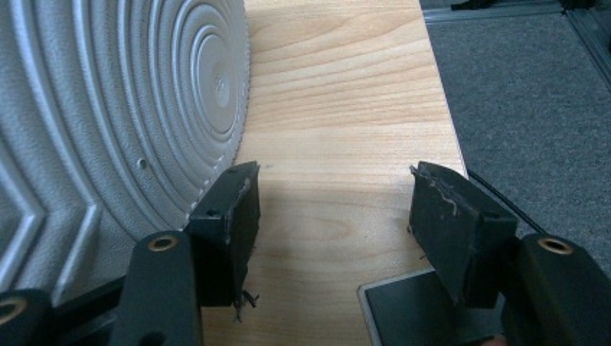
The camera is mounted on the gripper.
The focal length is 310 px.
Q: Ranking the spot at pixel 362,39 and the spot at pixel 581,238 by distance from the camera, which comes out farther?
A: The spot at pixel 581,238.
Q: From this vantage point, how far off is the spot at pixel 421,227, in centimeters?
A: About 8.7 cm.
Q: Where along the depth axis is the spot at pixel 251,232, counting from the camera, in centimeters?
A: About 8.7 cm.
Q: what's the gap in depth from the spot at pixel 248,235 to the spot at pixel 513,54
In centimeters, please.
A: About 89.5 cm.
